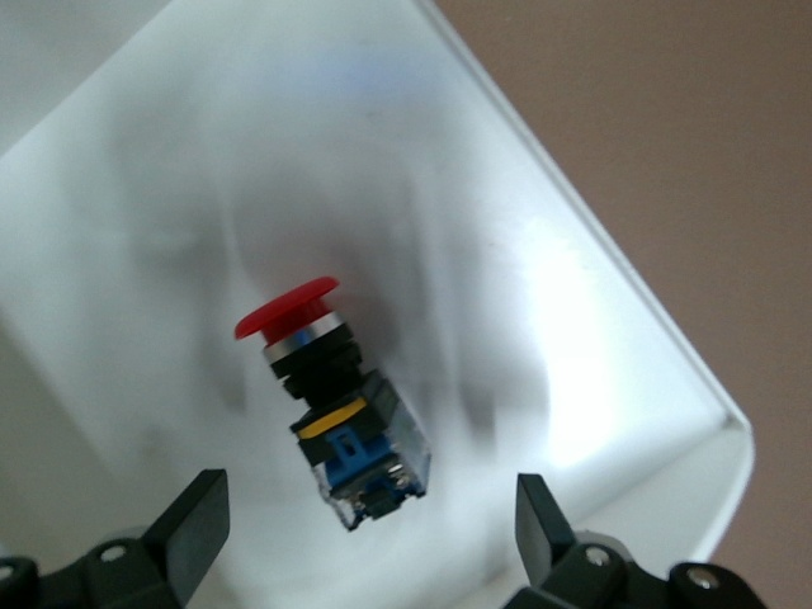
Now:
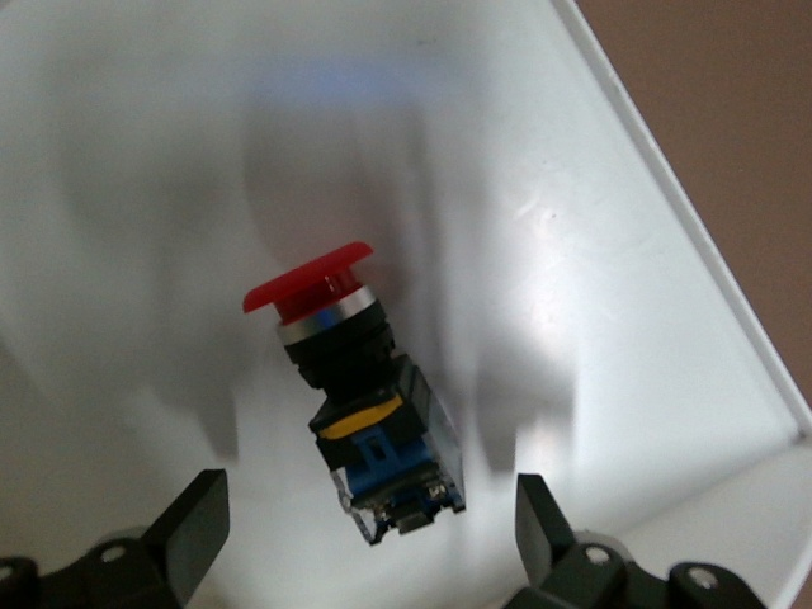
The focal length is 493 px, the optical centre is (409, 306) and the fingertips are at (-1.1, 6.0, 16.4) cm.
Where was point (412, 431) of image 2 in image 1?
[375, 428]
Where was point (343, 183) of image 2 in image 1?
[316, 230]
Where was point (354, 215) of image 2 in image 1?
[327, 255]
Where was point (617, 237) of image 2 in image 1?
[548, 256]
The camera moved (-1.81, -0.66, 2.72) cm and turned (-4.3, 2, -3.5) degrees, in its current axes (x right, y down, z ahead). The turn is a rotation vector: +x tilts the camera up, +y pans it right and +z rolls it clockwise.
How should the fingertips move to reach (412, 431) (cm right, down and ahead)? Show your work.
Same point in image 1: (375, 428)
Lens distortion: small
With the camera's turn undone = (375, 428) rotated by (4.3, -2, 3.5) degrees = (352, 387)
Parallax in x = 352 - 412 = -60 px
Pixels from centre = 352 - 409 = -57 px
Depth = (focal length × move right - pixels from centre × move ahead) / parallax = (493 × (-1.81) - (-57) × 2.72) / (-60) = (-892.33 - (-155.04)) / (-60) = -737.29 / (-60) = 12.3 cm
Right of the camera = (x - centre x) × depth / focal length = (412 - 409) × 12.3 / 493 = 0.1 cm
Down from the camera = (y - centre y) × depth / focal length = (431 - 306) × 12.3 / 493 = 3.1 cm
Offset = (right, down, depth) - fingertips = (0.1, 3.1, 12.3) - (-1.1, 6.0, 16.4) = (1.2, -2.9, -4.1) cm
Between the fingers? no
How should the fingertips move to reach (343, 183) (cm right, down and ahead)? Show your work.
Same point in image 1: (316, 230)
Lens distortion: small
With the camera's turn undone = (316, 230) rotated by (4.3, -2, 3.5) degrees = (303, 185)
Parallax in x = 303 - 343 = -40 px
Pixels from centre = 303 - 409 = -106 px
Depth = (focal length × move right - pixels from centre × move ahead) / parallax = (493 × (-1.81) - (-106) × 2.72) / (-40) = (-892.33 - (-288.32)) / (-40) = -604.01 / (-40) = 15.1 cm
Right of the camera = (x - centre x) × depth / focal length = (343 - 409) × 15.1 / 493 = -2.0 cm
Down from the camera = (y - centre y) × depth / focal length = (183 - 306) × 15.1 / 493 = -3.8 cm
Offset = (right, down, depth) - fingertips = (-2.0, -3.8, 15.1) - (-1.1, 6.0, 16.4) = (-0.9, -9.8, -1.3) cm
Between the fingers? no
